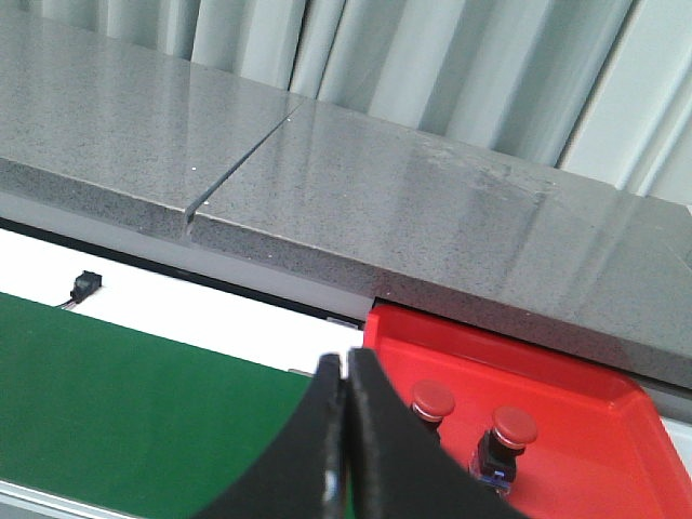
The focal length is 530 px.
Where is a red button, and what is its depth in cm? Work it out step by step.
Pixel: (434, 399)
Endpoints: (416, 382), (448, 414)
Size in pixels = √((448 − 416)² + (414 − 382)²) = 45 px
True size ≈ 3.6 cm
Distance from the camera = focal length × true size ÷ size in pixels = 530 × 3.6 ÷ 45 = 42.4 cm
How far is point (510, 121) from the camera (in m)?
1.13
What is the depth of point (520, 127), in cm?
113.1
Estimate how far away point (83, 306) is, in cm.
55.2
